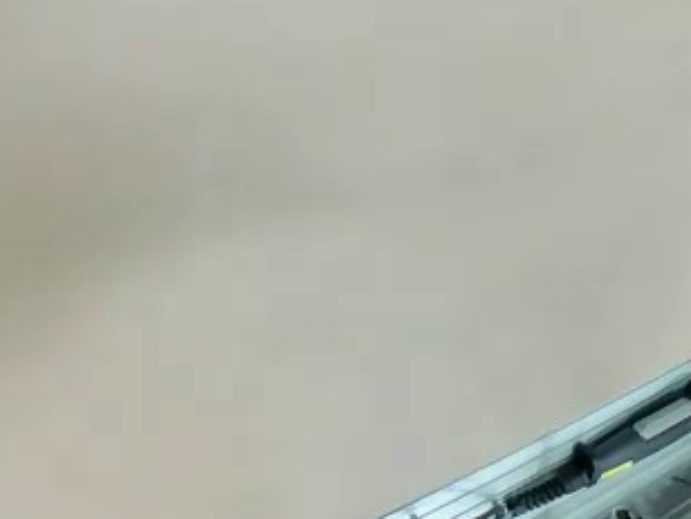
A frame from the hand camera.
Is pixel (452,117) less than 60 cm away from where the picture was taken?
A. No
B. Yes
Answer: B. Yes
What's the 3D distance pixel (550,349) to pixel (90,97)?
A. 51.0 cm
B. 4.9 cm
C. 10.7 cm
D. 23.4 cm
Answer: D. 23.4 cm
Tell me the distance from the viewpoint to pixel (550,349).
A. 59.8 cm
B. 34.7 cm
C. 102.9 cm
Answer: B. 34.7 cm
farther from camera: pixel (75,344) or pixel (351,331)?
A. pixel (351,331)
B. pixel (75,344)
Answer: A. pixel (351,331)
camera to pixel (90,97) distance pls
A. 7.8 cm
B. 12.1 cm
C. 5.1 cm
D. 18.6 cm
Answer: D. 18.6 cm
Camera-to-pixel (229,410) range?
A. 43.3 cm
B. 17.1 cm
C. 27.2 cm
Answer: C. 27.2 cm
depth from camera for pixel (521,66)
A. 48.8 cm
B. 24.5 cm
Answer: B. 24.5 cm
